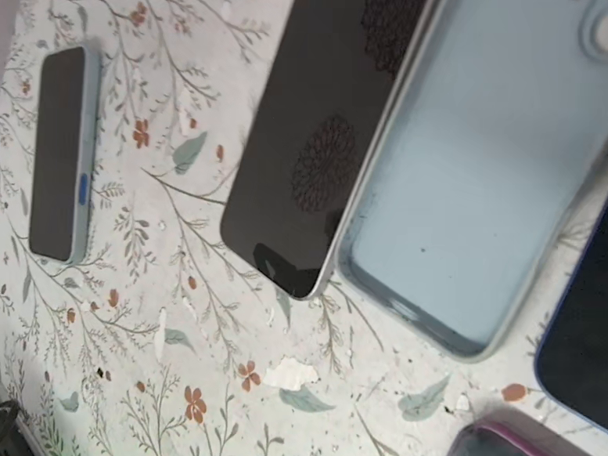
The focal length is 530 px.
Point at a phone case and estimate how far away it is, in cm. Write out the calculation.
Position in the image: (526, 81)
Edges: (420, 53), (606, 146)
Size in the image = sqrt((606 - 420)^2 + (146 - 53)^2) = 208 px
Real size ≈ 7.7 cm
Distance = focal length * real size / size in the image = 530 * 7.7 / 208 = 19.6 cm
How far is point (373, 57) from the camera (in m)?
0.225
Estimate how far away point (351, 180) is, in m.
0.230
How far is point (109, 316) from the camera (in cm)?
36.2
